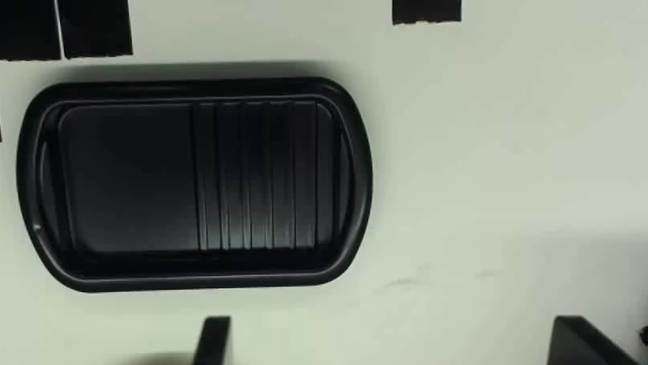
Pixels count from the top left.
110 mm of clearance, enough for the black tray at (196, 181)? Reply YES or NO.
NO
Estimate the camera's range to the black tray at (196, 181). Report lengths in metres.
0.443 m
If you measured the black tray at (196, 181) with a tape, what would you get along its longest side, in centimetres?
25.5 cm
